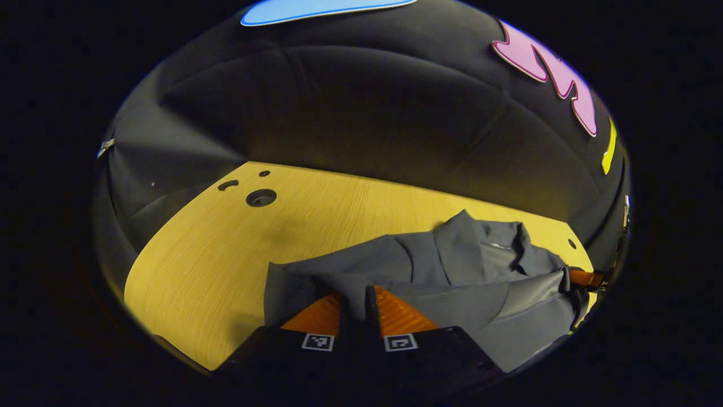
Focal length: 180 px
- Need the farther of the wooden counter at (316, 226) and the grey shirt at (452, 265) from the camera.
[A] the grey shirt [B] the wooden counter
- B
- 99 mm — is the dark back wall at (351, 112) closer than that to the camera?
[A] No [B] Yes
- A
- camera to the spot at pixel (455, 183) distance pls
[A] 649 mm [B] 321 mm
- B
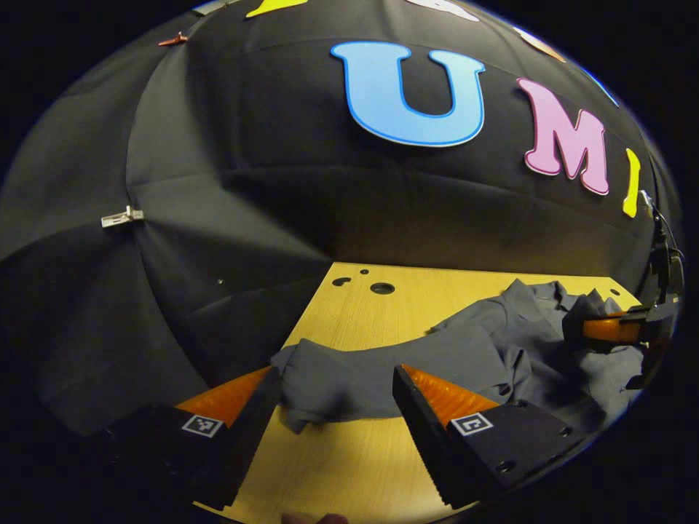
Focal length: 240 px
- Need the farther of the spot at pixel (223, 340) and the spot at pixel (515, 169) from the camera.
[A] the spot at pixel (515, 169) [B] the spot at pixel (223, 340)
- B
- 300 mm — is the spot at pixel (246, 156) closer than that to the camera?
[A] Yes [B] No
- B
- camera to the spot at pixel (429, 215) distance pls
[A] 927 mm [B] 508 mm
- B
